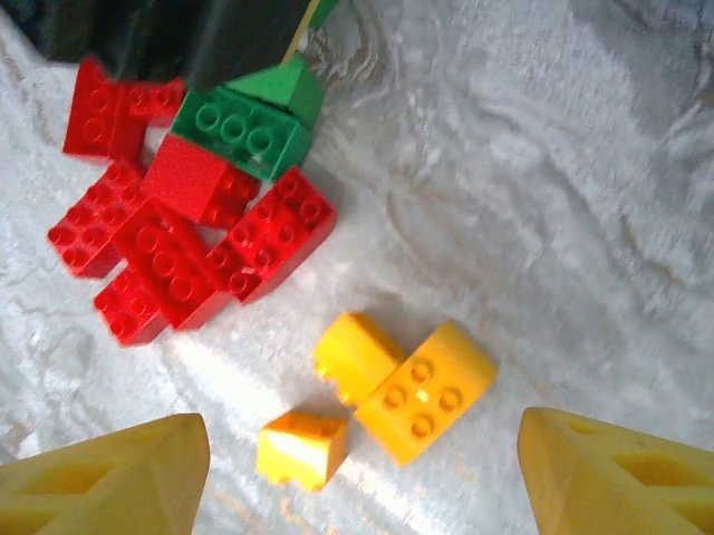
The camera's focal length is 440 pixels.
If a robot misplaced the green brick @ [257, 136] onto the yellow lego @ [447, 373]'s location, which direction in the image fixes it, left or right?
(a) left
(b) right
a
Turned upside down, would this picture show the green brick @ [257, 136] on the gripper's right?
(a) no
(b) yes
b
If the aim is to nudge the yellow lego @ [447, 373] so it ends up nearer the orange lego @ [301, 446], should the gripper contact the yellow lego @ [447, 373] on its right or left side from the camera's perspective?
(a) left
(b) right
b
